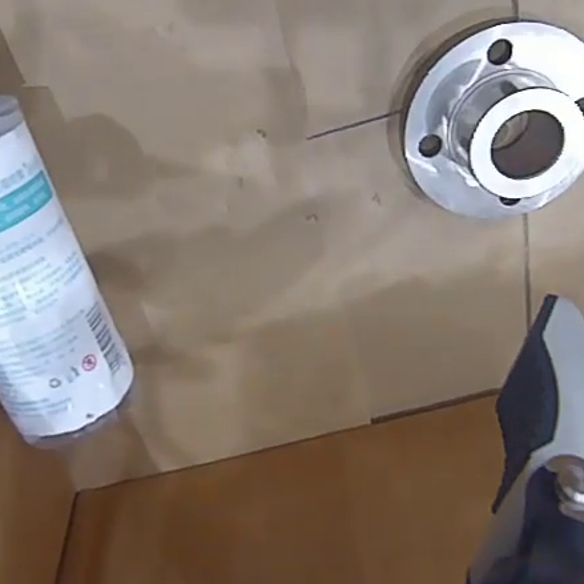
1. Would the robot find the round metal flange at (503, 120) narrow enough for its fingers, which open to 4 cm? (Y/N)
N
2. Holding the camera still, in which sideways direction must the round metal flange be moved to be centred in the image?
left
